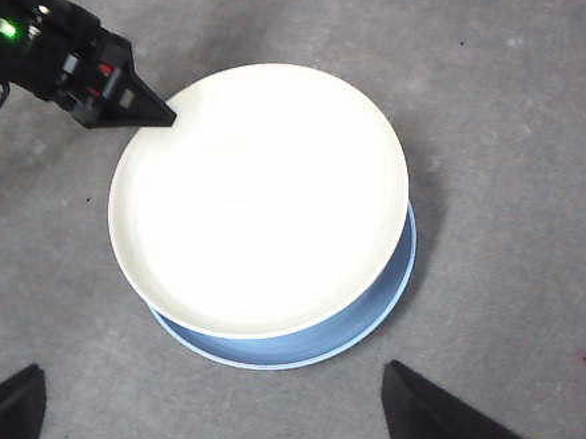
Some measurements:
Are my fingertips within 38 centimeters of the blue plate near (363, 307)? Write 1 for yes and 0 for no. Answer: 1
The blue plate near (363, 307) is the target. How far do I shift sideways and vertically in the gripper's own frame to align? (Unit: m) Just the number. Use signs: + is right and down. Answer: 0.098, 0.113
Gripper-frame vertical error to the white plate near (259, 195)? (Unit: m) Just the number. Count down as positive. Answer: 0.053
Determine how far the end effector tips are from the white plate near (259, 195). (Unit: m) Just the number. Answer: 0.307
